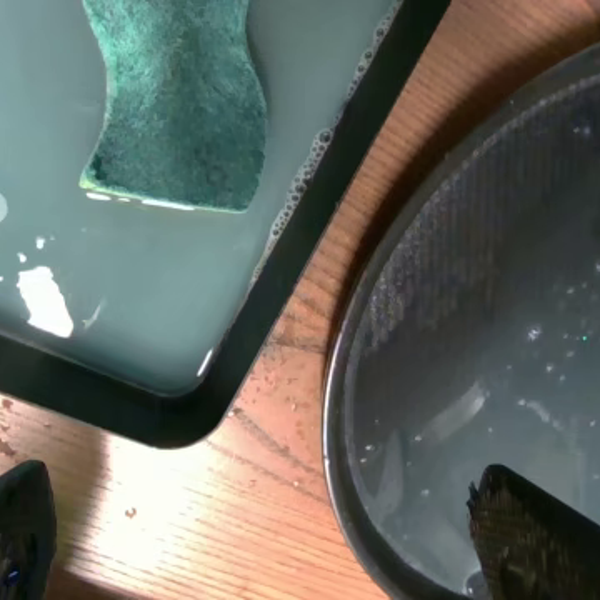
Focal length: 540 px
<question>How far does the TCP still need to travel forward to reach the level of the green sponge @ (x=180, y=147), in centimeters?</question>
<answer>13.4 cm.</answer>
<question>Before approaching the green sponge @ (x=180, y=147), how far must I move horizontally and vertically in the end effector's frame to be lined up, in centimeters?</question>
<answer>3.1 cm left, 3.6 cm up.</answer>
